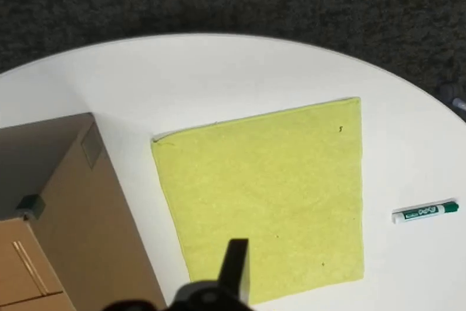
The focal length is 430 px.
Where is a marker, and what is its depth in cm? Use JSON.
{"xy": [425, 211], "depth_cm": 76.0}
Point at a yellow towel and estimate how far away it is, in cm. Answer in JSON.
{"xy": [260, 173], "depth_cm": 67.2}
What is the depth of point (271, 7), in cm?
121.1
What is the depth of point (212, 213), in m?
0.692
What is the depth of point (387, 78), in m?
0.635
